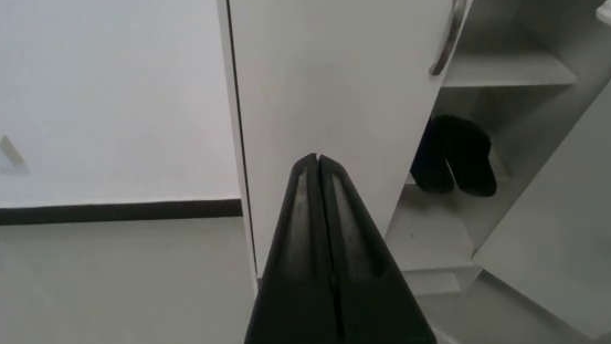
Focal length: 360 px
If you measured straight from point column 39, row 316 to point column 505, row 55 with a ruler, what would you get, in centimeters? ~105.9 centimeters
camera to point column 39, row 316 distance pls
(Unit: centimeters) ~78.1 centimeters
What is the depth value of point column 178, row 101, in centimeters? ~71.8 centimeters
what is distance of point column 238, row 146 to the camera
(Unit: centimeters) ~44.5 centimeters
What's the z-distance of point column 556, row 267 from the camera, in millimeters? ~661 millimeters
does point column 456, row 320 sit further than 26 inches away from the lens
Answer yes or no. Yes
